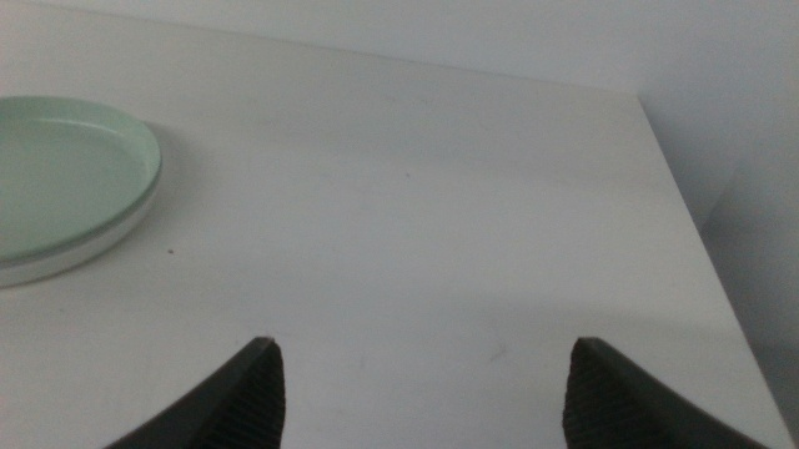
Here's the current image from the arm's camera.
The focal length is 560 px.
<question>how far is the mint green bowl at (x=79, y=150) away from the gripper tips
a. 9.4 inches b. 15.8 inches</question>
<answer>b</answer>
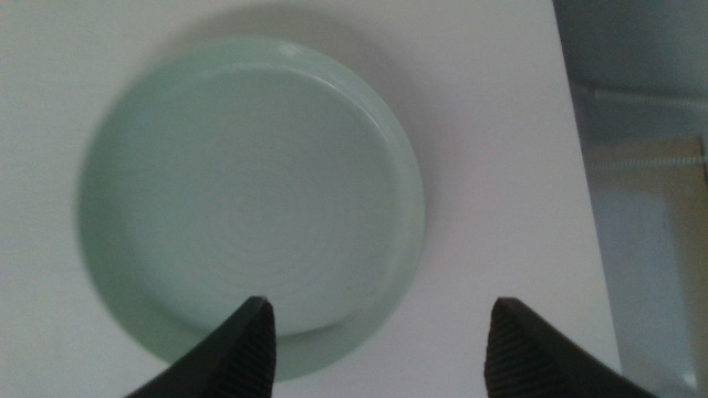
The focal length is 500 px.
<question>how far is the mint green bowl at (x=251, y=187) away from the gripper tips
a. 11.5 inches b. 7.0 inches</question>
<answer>b</answer>
